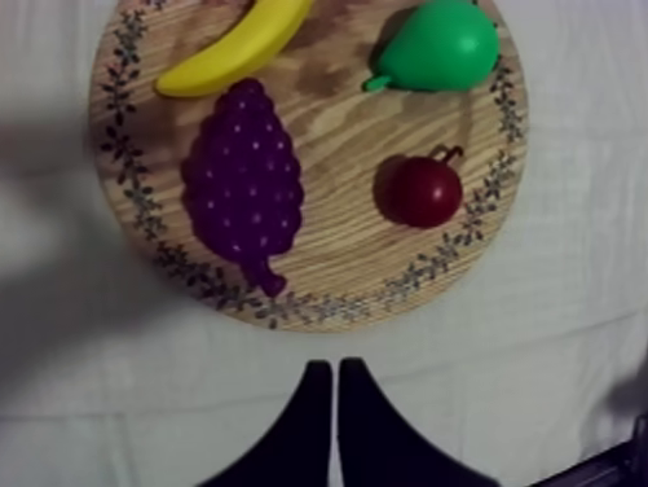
Measured from the camera, point (x=561, y=42) is 0.397 m away.
The distance between the lens and point (x=647, y=367) is 0.451 m.
Measured point to point, point (x=647, y=367) and point (x=177, y=222) are 0.491 m apart.
Of point (x=177, y=222) and point (x=634, y=390), the one in front from the camera's view is point (x=177, y=222).
